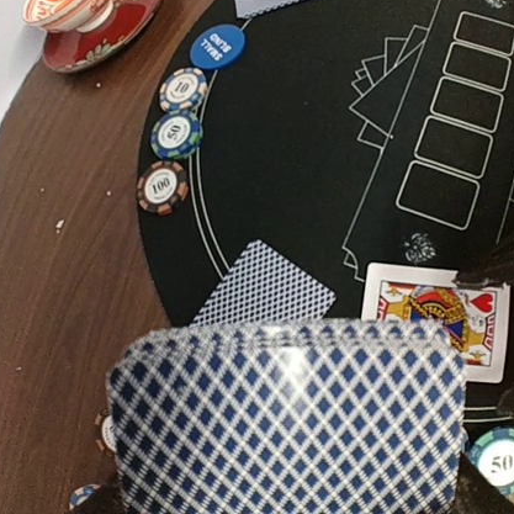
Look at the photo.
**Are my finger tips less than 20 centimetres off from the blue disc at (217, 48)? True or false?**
false

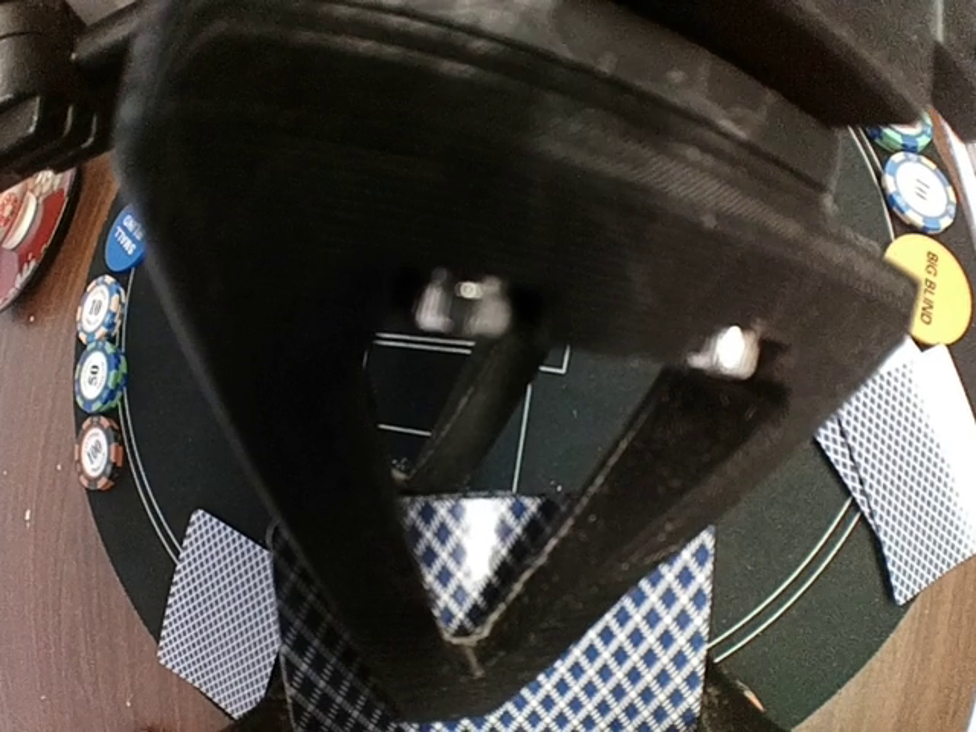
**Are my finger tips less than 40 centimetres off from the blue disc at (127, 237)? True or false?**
true

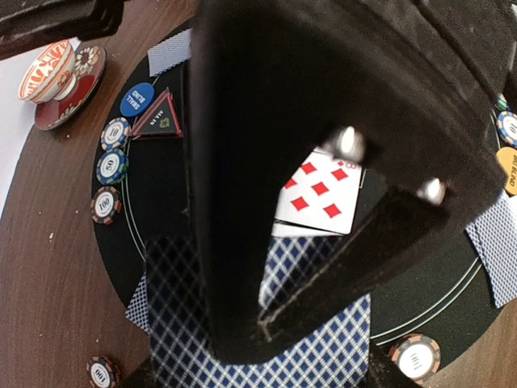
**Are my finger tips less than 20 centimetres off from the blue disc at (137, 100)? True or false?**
false

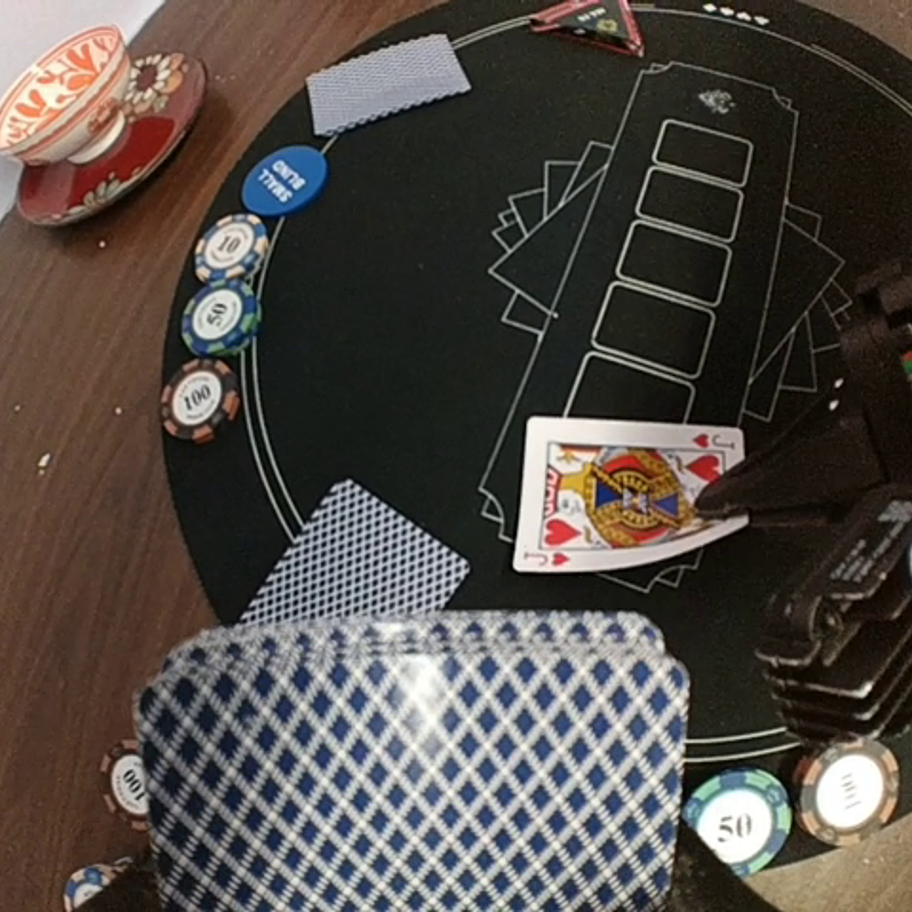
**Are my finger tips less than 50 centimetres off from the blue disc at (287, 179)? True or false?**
true

